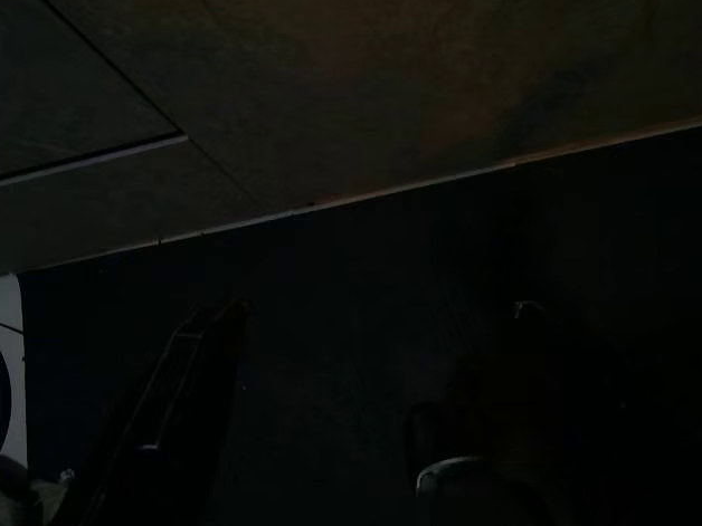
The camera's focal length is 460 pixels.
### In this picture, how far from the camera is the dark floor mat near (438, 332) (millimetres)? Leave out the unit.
685

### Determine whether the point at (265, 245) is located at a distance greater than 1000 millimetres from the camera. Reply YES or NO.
NO

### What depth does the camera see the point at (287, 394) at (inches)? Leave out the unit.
27.6

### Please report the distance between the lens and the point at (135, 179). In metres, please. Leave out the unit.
0.485

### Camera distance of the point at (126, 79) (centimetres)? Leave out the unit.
32.9

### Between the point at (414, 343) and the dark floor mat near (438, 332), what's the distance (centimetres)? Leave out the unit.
4.1

